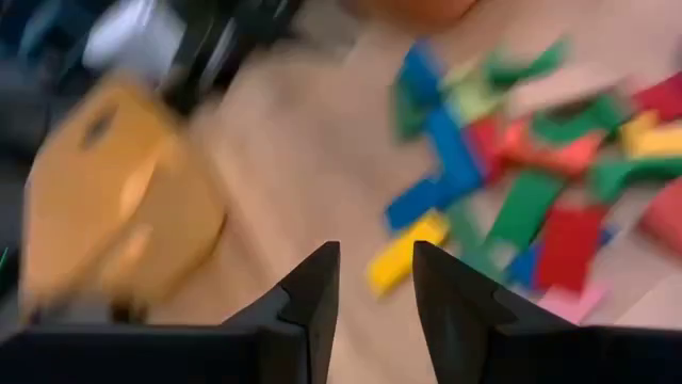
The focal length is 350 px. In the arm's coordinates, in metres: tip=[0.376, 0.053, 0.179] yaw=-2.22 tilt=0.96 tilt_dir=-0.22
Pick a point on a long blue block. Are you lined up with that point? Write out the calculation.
Long blue block: pixel (522, 267)
Going straight down, the gripper lands at: (487, 320)
Error right in the picture ≈ 0.032 m
Error up in the picture ≈ 0.033 m
Picture right, in the arm's axes = (cos(yaw), sin(yaw)) = (cos(-2.22), sin(-2.22)) = (-0.605, -0.797)
Picture up, in the arm's axes = (-sin(yaw), cos(yaw)) = (0.797, -0.605)
Move = error right × picture right + error up × picture up = 0.032 × (-0.605, -0.797) + 0.033 × (0.797, -0.605) = (0.007, -0.045) m
Target = tip + move = (0.376, 0.053) + (0.007, -0.045) = (0.383, 0.008) m
Distance to move = √(0.007² + (-0.045)²) = 0.046 m
Lined up (within 0.02 m)? 0.046 ≥ 0.02, so no
